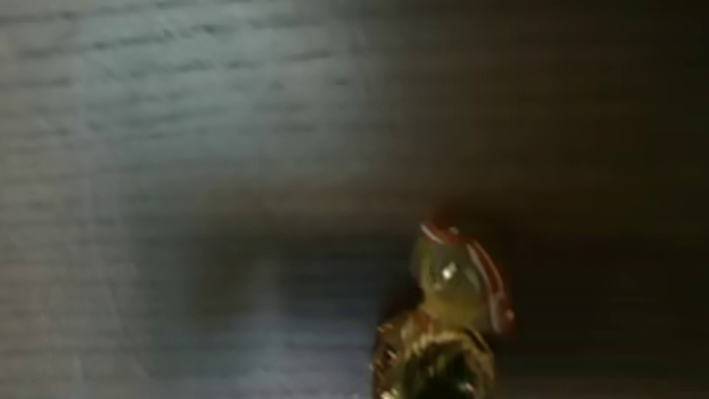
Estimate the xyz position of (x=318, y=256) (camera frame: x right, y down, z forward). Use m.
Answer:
(-0.006, 0.010, 0.113)

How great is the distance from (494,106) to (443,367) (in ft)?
0.15

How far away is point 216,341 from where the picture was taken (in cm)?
12.0

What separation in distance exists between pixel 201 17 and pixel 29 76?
0.101ft

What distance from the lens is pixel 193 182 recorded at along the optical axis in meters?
0.11

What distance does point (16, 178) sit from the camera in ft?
0.37

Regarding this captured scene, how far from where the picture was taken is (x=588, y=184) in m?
0.11

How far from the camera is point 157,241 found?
11.4cm

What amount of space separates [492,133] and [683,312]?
52 millimetres

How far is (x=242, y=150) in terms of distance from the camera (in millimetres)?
108

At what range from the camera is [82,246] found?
4.53 inches

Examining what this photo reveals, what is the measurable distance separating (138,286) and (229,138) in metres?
0.03

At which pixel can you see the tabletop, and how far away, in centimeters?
[78,120], 10.8 centimeters

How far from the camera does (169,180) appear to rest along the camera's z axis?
110mm

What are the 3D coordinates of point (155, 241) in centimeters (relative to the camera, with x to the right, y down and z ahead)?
(-3.6, 0.8, 11.4)
